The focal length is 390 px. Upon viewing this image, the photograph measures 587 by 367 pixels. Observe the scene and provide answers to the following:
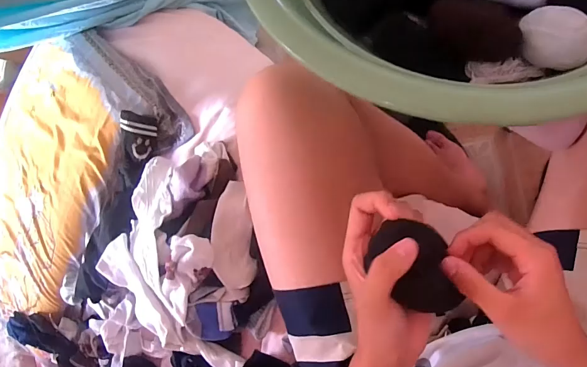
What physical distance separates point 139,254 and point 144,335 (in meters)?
0.234

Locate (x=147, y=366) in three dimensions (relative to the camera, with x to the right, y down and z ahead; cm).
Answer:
(-30.2, 32.1, 63.8)

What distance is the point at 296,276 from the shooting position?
40.2 cm

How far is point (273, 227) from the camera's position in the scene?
41.8cm

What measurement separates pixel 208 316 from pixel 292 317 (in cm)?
15.5

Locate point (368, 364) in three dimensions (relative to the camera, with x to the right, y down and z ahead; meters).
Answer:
(0.051, 0.141, 0.276)

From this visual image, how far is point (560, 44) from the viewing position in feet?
0.872

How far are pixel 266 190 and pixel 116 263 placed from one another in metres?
0.299

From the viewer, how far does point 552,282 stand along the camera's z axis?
0.711ft

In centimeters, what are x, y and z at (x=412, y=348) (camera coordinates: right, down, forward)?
(8.9, 13.2, 27.8)

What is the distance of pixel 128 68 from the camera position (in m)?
0.614

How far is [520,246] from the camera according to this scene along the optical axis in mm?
234

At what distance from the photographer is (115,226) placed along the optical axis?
22.12 inches

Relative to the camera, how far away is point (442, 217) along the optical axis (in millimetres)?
515

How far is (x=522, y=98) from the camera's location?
0.234 meters
